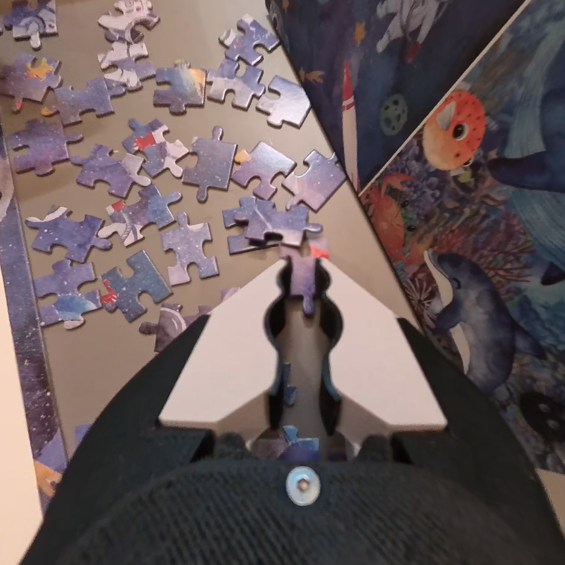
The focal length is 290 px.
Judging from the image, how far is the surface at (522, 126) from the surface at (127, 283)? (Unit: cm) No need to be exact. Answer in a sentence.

Between the surface at (522, 126) and the surface at (127, 283), the distance is 19 centimeters.

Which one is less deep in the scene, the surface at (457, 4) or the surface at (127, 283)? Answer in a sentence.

Of the surface at (457, 4) and the surface at (127, 283), nearest the camera position is the surface at (457, 4).

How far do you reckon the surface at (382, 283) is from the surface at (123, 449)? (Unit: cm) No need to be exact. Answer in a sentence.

From the surface at (382, 283) to the surface at (123, 449) it is 14 centimeters.

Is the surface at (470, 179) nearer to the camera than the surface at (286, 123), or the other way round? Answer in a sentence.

Measured from the camera, the closer of the surface at (286, 123) and the surface at (470, 179) is the surface at (470, 179).

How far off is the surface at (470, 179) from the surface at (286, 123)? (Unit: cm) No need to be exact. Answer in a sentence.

The distance separating the surface at (286, 123) and the surface at (470, 179) is roughly 12 centimeters.

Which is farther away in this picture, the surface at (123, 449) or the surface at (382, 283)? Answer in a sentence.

Between the surface at (123, 449) and the surface at (382, 283), the object deeper in the scene is the surface at (382, 283).

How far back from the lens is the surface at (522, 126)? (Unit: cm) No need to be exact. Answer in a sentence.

The surface at (522, 126) appears at a camera distance of 9 centimeters.

